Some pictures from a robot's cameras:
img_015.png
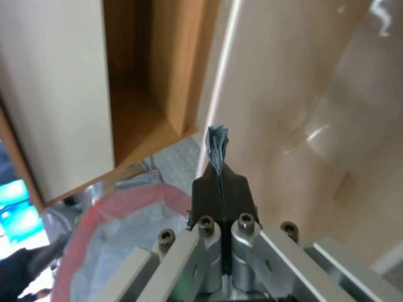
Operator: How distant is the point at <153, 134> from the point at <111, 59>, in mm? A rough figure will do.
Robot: 257
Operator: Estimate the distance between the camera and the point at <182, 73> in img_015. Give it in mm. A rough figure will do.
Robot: 546
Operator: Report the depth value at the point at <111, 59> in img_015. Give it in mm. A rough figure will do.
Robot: 677
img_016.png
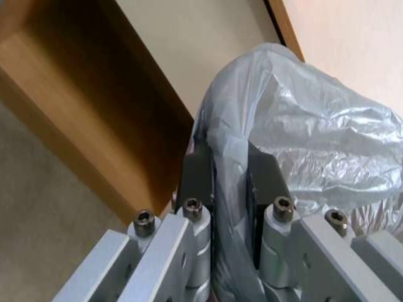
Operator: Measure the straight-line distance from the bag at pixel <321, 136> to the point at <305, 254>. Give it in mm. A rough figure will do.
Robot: 89
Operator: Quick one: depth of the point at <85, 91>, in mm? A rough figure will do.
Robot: 465
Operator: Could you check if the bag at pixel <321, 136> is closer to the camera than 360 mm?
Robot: yep
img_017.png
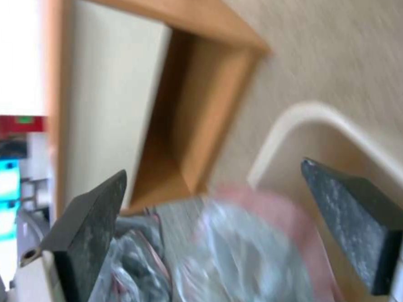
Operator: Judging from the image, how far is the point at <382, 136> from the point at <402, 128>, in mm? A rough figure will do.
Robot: 26
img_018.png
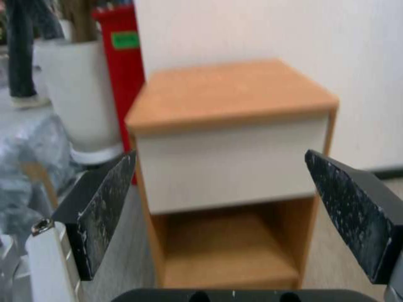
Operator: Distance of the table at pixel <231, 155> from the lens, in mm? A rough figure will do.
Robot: 393
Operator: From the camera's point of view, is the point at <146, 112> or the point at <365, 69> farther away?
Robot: point at <365, 69>
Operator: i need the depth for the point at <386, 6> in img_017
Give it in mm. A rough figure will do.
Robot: 365
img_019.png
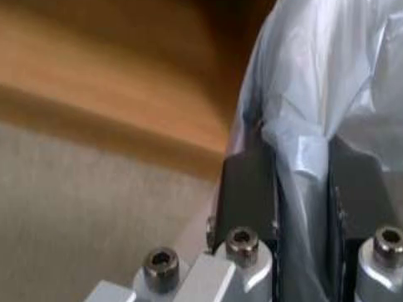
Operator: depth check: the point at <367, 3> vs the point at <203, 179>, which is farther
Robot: point at <203, 179>
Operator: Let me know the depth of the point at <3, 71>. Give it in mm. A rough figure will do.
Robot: 429
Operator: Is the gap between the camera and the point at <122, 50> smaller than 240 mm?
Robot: nope
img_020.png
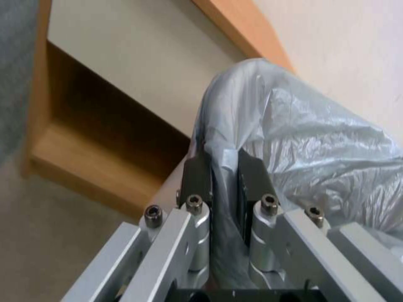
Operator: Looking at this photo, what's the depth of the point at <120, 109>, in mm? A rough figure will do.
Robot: 581
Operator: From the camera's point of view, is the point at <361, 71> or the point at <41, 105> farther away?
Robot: point at <361, 71>
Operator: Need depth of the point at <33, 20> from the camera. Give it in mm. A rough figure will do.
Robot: 620
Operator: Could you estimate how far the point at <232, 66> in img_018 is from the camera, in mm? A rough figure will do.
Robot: 602
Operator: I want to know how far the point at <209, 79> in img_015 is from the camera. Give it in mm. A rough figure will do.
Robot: 566
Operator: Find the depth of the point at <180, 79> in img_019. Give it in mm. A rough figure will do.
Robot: 513
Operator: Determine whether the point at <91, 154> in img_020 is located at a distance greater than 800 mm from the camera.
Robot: nope
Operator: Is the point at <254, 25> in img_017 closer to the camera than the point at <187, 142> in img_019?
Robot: nope
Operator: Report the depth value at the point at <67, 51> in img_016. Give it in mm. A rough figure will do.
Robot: 454
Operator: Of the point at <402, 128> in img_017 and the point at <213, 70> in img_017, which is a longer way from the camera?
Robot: point at <213, 70> in img_017
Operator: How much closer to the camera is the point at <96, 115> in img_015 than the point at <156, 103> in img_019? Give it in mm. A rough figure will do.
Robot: 77
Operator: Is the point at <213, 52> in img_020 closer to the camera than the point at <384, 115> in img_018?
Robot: yep
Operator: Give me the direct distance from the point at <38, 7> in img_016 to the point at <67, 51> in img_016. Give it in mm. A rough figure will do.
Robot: 71
